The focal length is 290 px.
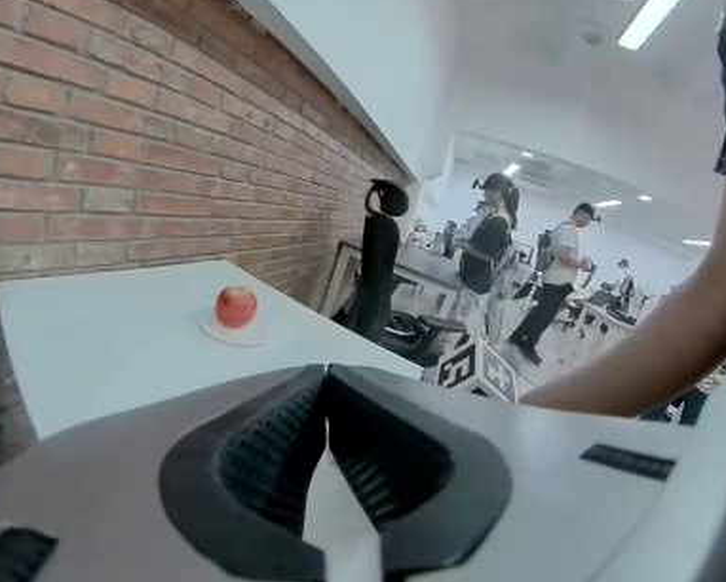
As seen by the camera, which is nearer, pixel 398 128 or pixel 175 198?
pixel 175 198

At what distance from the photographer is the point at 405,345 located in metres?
1.388

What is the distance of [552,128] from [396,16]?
2.488 meters

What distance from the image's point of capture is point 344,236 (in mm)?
1860

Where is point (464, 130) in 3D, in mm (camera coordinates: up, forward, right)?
(1703, 2779, 1171)

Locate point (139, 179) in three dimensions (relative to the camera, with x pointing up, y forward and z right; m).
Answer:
(0.222, 0.477, -0.484)

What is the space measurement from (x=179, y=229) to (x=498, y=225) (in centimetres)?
180.3

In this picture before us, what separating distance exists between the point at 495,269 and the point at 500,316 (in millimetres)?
418

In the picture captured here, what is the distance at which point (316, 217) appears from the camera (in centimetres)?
136.5

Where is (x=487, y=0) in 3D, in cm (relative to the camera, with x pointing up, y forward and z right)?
(243.2, 165.5, 122.1)

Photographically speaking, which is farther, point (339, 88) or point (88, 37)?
point (339, 88)

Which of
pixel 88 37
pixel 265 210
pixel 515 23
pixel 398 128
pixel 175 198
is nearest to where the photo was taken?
pixel 88 37

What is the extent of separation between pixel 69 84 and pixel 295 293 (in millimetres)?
1306

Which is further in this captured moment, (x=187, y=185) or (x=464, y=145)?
(x=464, y=145)

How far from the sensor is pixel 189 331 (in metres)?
0.470

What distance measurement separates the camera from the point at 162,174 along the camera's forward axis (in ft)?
1.716

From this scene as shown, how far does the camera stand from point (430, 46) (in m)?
1.553

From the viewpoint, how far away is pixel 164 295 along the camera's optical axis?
52.4 cm

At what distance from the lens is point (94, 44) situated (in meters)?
0.246

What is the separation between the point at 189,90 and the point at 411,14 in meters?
1.340

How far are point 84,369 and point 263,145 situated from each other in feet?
2.536

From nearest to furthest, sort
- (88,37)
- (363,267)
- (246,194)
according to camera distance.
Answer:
(88,37)
(246,194)
(363,267)

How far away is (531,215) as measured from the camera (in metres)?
4.151
